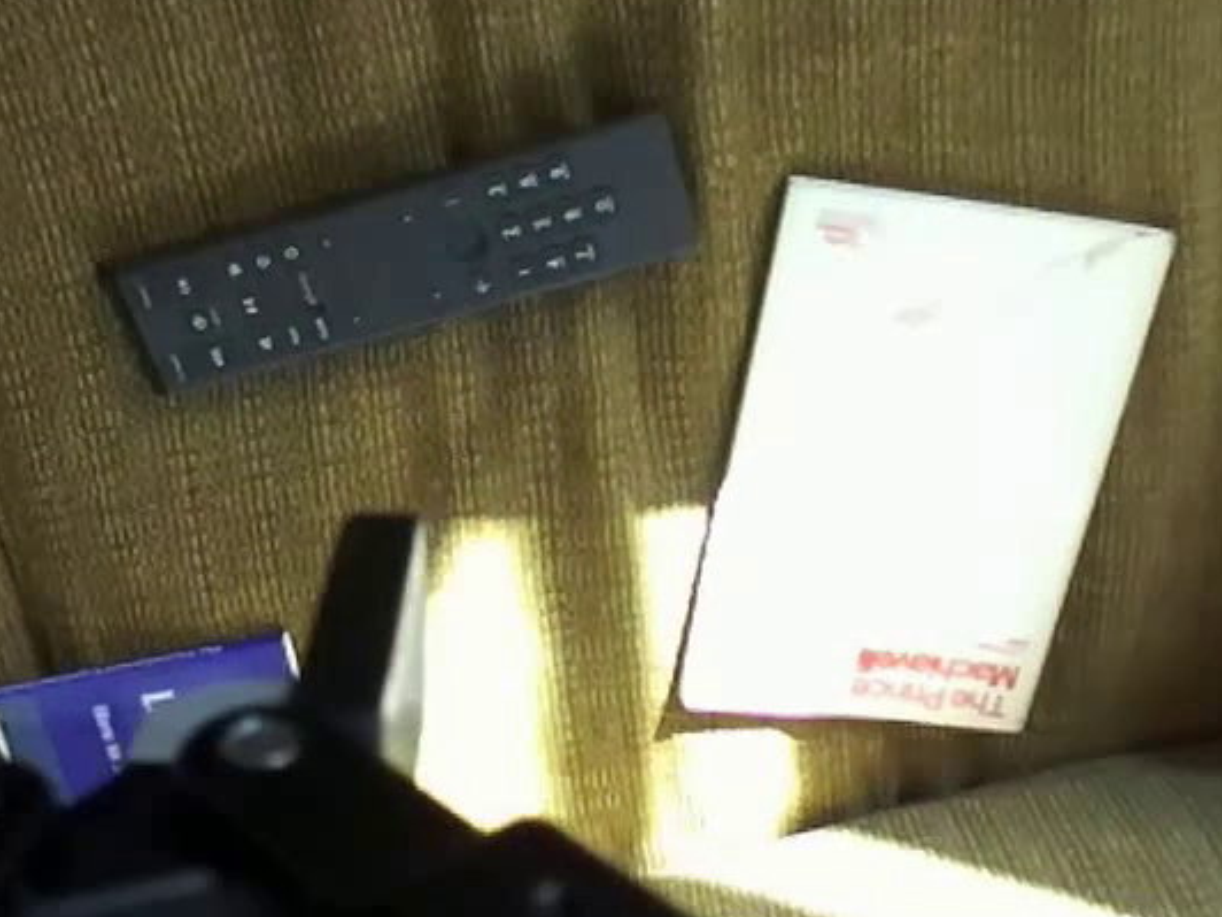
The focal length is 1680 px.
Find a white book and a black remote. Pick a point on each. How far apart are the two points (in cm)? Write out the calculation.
White book: pixel (952, 329), depth ≈ 53.2 cm
Black remote: pixel (563, 214), depth ≈ 49.1 cm
Offset across the image ≈ 12.7 cm
Depth offset = 53.2 - 49.1 = 4.1 cm
Straight-line distance = sqrt(offset across the image^2 + depth offset^2) = sqrt(12.7^2 + 4.1^2) = 13.3 cm
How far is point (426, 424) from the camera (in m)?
0.539
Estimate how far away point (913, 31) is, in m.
0.496
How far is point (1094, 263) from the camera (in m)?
0.526
